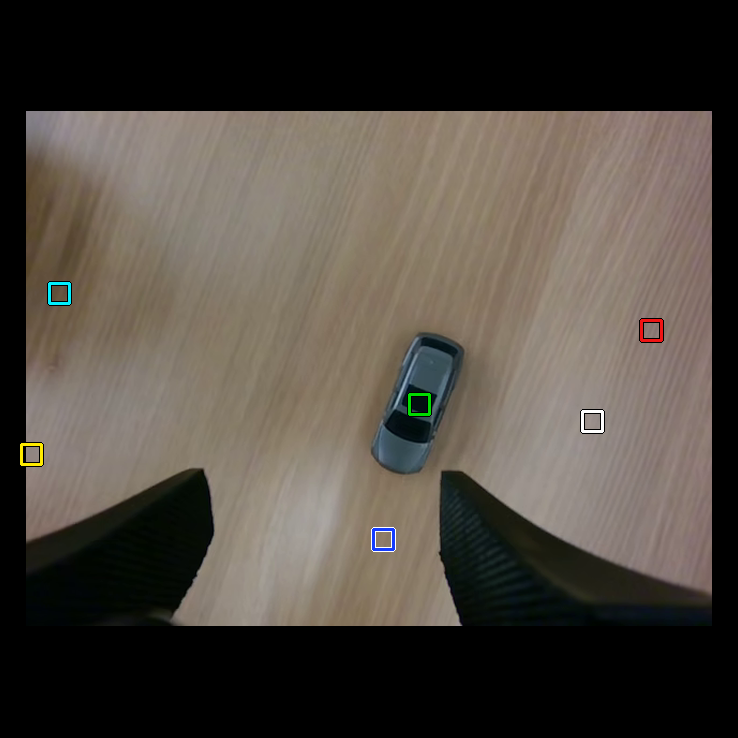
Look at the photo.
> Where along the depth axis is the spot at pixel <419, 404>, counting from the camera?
around 7.6 inches
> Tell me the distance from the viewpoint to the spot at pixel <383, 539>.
around 8.4 inches
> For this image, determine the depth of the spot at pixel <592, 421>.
around 8.2 inches
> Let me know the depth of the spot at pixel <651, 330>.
around 8.2 inches
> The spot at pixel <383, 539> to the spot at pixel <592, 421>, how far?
around 4.8 inches
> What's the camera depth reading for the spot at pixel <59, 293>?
around 8.6 inches
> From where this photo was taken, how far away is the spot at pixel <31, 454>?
around 8.6 inches
